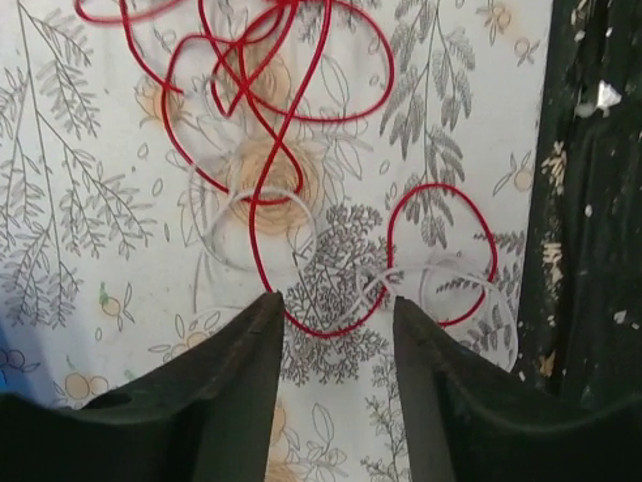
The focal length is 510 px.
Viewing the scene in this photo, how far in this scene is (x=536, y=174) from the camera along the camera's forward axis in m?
0.213

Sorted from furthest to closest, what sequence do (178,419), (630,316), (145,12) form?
(630,316) > (145,12) > (178,419)

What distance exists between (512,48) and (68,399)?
0.244 m

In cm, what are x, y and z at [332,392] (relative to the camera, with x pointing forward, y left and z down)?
(23.2, -0.5, 6.9)

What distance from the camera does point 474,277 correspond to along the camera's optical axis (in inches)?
8.59

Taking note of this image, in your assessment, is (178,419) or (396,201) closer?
(178,419)

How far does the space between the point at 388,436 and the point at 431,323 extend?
13.9 cm

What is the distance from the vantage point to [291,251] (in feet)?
0.715

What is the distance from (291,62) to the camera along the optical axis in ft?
0.660

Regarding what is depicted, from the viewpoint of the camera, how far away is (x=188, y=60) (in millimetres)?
202

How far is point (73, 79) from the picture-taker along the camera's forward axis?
0.205m

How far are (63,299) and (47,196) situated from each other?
1.77 inches

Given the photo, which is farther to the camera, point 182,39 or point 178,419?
point 182,39

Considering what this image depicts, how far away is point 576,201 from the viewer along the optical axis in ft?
0.714

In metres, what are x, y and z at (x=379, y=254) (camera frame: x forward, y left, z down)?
(0.217, -0.025, 0.006)

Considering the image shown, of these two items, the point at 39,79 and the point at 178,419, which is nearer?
the point at 178,419

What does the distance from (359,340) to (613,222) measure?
122 millimetres

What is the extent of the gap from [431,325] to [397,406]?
0.132 m

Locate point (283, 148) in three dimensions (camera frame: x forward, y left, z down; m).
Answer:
(0.208, 0.015, -0.037)

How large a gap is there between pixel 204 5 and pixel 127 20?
30mm

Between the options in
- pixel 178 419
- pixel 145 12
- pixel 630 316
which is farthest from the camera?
pixel 630 316

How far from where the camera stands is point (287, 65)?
202mm

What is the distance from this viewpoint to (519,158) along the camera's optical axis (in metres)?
0.207
